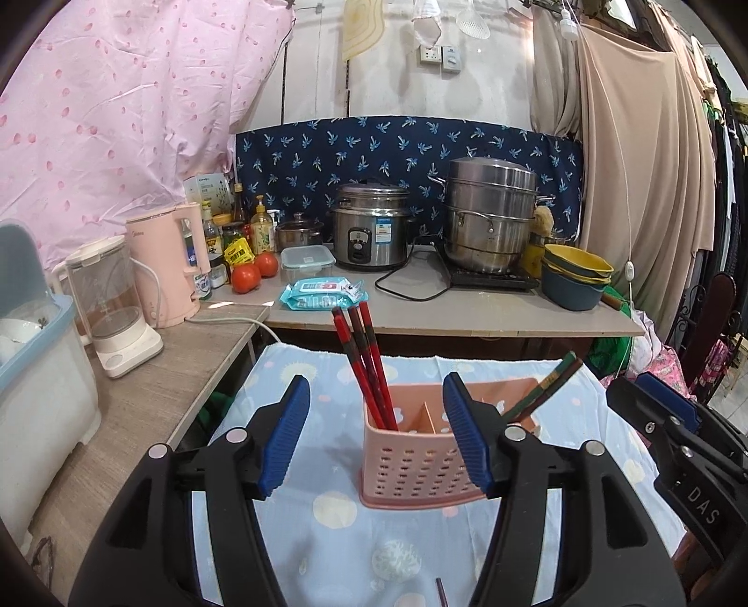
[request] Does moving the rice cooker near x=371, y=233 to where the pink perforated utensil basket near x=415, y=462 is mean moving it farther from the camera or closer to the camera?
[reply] closer
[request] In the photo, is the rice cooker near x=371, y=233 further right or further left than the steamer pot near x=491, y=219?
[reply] left
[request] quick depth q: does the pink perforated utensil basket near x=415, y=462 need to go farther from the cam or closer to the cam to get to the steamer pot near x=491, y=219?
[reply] farther
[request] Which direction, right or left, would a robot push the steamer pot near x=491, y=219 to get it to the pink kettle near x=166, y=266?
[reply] left
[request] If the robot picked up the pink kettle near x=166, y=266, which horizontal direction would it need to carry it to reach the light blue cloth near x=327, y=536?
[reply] right
